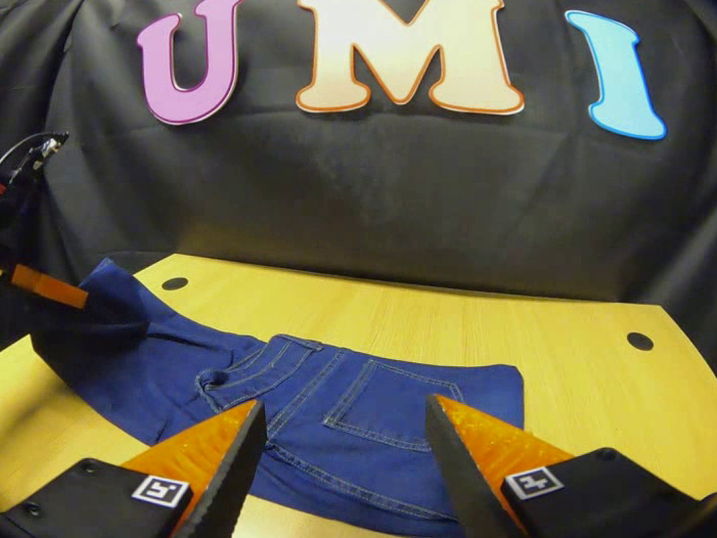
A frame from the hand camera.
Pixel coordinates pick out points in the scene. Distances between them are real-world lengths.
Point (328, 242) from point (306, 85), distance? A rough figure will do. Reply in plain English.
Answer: Estimated: 33cm.
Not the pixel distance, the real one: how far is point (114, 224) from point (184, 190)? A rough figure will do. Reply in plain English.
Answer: The distance is about 36cm.
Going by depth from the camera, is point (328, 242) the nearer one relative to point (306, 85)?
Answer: no
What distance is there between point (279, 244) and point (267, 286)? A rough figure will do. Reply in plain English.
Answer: 10cm
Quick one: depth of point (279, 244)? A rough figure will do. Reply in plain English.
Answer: Approximately 65cm.
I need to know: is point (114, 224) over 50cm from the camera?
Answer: yes
